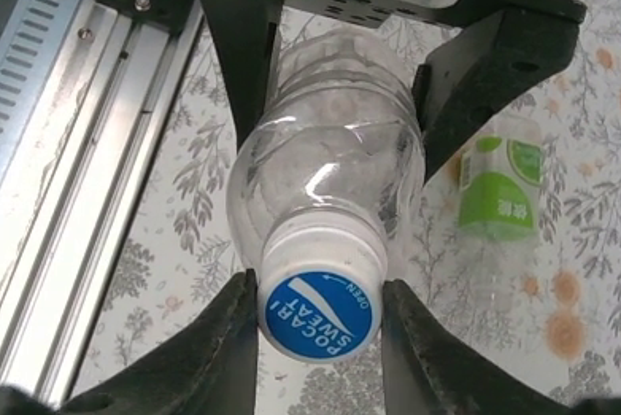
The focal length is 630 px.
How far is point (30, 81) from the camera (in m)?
0.460
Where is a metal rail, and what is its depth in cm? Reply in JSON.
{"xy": [26, 167], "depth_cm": 44.6}
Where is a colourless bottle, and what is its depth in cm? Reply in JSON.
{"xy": [327, 175], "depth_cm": 16.6}
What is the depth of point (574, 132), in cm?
60.8
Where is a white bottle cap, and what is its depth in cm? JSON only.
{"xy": [320, 294], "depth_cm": 13.6}
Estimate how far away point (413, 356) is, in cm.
9.6
